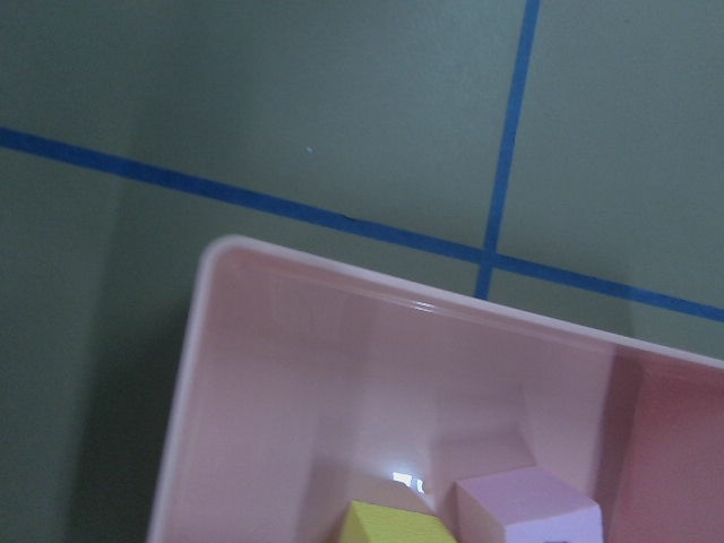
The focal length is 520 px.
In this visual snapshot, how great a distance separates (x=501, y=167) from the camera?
358mm

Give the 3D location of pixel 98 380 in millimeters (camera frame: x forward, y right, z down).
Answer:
(296, -149, 60)

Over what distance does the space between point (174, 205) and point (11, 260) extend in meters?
0.090

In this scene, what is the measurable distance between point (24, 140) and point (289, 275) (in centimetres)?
16.1

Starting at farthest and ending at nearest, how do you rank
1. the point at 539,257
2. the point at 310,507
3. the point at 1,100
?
the point at 539,257
the point at 310,507
the point at 1,100

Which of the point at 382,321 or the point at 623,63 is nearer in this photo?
the point at 382,321

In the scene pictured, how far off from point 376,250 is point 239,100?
124 mm

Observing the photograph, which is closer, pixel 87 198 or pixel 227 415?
pixel 87 198

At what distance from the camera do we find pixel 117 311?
298 mm

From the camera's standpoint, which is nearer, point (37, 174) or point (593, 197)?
point (37, 174)

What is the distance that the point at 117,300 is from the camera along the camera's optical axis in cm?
29.8

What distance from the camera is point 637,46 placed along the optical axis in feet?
1.254

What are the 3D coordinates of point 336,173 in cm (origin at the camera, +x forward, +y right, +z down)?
(33.0, -1.6, -6.3)

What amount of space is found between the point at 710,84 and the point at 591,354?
0.229m

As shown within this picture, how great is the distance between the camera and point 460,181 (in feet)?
1.153

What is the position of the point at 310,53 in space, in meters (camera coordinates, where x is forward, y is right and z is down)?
(0.323, -0.032, -0.136)

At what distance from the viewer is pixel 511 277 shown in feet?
1.191

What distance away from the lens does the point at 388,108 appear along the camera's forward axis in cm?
33.7

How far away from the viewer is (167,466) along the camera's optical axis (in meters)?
0.209

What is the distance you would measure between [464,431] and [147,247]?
0.232 m

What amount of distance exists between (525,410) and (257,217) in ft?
0.731

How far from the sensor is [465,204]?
1.157ft

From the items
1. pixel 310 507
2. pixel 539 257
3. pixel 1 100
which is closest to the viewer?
pixel 1 100
